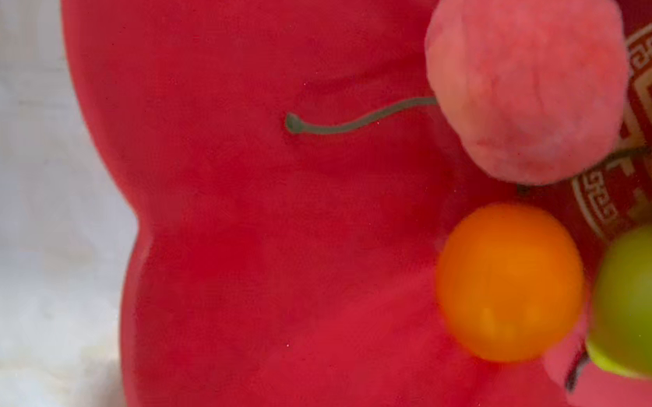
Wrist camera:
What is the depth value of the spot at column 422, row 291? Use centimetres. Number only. 13.4
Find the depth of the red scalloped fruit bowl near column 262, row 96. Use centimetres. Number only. 12.1
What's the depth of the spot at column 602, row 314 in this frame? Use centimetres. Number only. 10.3
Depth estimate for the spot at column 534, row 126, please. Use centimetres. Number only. 8.7
